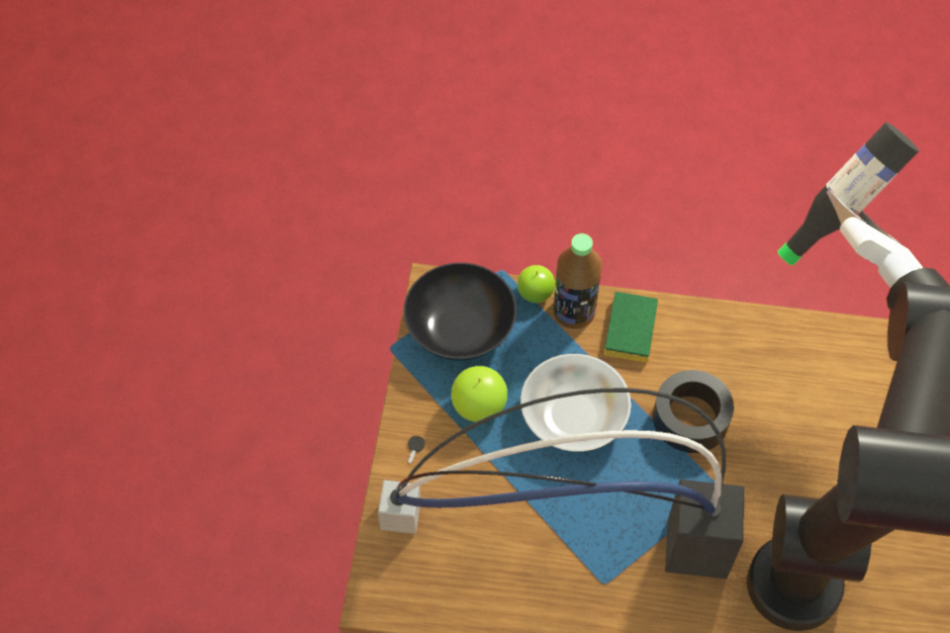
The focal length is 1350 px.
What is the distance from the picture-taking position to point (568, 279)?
200.3cm

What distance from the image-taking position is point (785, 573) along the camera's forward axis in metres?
1.794

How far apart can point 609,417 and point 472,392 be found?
21.4 centimetres

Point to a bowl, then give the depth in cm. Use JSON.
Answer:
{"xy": [459, 311], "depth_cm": 212.4}

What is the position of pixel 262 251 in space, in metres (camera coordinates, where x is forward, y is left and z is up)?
(3.065, 0.483, 0.148)

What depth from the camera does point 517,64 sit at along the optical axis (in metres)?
3.357

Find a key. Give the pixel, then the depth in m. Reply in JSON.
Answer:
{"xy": [416, 446], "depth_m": 2.004}

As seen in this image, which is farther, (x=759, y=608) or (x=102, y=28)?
(x=102, y=28)

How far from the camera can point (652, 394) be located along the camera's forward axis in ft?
5.491

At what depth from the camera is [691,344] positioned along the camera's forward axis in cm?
209.9

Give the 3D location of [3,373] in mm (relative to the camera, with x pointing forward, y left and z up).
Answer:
(2901, 1017, -123)

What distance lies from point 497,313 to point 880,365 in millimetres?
597

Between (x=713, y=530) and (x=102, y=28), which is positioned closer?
(x=713, y=530)

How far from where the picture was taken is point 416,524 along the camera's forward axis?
1919mm

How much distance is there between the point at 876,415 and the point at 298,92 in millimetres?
1792

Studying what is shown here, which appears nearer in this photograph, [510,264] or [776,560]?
[776,560]

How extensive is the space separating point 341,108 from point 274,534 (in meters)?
1.113

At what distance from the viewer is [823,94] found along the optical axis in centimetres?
330.5

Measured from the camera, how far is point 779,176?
124.94 inches
